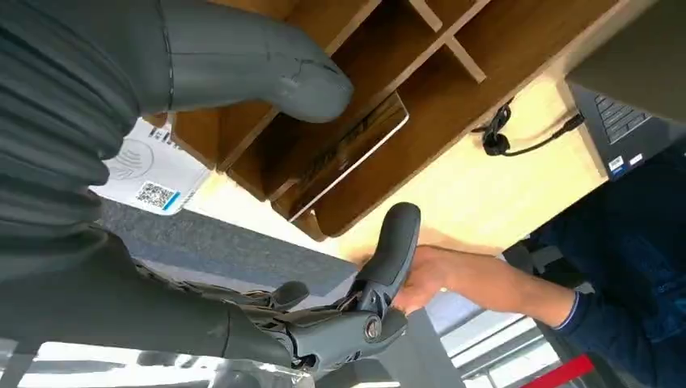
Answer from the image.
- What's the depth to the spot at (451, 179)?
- 39.1 centimetres
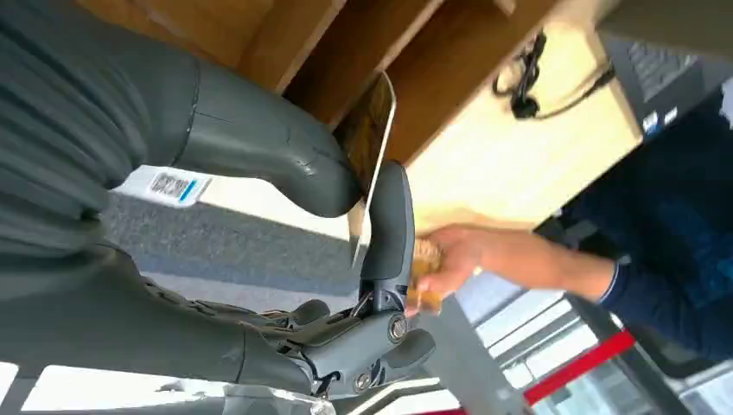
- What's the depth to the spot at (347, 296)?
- 224.3 centimetres
